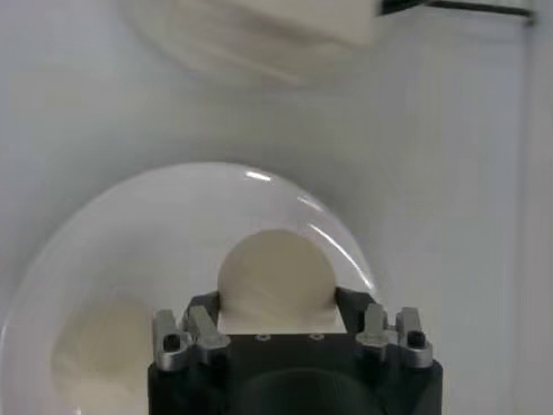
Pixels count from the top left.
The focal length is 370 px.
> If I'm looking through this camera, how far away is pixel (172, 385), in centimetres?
13.3 centimetres
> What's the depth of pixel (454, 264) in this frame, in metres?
0.406 metres
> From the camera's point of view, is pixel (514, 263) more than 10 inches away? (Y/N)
Y
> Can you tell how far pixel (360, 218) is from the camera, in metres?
0.374 metres
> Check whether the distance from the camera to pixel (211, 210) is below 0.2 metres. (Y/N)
N
